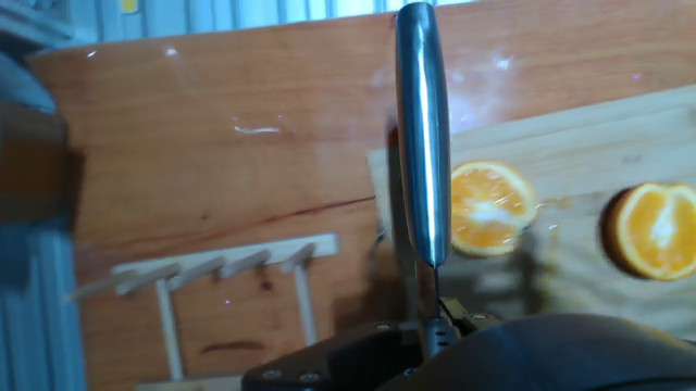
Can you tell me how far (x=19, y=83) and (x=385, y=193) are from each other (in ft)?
1.12

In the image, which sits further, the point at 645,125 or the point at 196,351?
the point at 196,351

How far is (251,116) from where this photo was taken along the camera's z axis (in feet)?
1.52

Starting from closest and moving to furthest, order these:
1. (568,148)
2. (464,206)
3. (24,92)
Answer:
(464,206) < (568,148) < (24,92)

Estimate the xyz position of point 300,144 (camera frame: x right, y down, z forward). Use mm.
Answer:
(-51, -49, 459)

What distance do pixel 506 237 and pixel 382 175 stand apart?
11.8 cm

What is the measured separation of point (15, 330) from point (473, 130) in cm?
48.9

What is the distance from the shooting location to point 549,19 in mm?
433

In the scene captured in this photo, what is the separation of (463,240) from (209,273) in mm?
243

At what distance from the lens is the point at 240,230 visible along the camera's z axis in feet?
1.53

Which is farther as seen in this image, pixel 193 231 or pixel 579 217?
pixel 193 231

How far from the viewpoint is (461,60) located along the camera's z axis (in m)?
0.44

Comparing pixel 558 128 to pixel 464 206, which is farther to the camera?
pixel 558 128

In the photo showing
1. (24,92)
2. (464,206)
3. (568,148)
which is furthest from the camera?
(24,92)

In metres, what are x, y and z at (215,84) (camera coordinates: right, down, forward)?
(-0.132, -0.108, 0.466)

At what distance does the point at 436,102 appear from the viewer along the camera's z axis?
200 millimetres

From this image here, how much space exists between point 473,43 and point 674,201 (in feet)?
0.68

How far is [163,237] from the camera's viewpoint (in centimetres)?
47.5

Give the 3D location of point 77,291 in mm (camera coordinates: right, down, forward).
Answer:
(-272, 92, 486)

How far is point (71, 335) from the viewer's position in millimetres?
488

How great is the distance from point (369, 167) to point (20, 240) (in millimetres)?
357

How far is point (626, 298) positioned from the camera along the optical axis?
1.364ft

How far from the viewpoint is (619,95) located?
42.8 cm
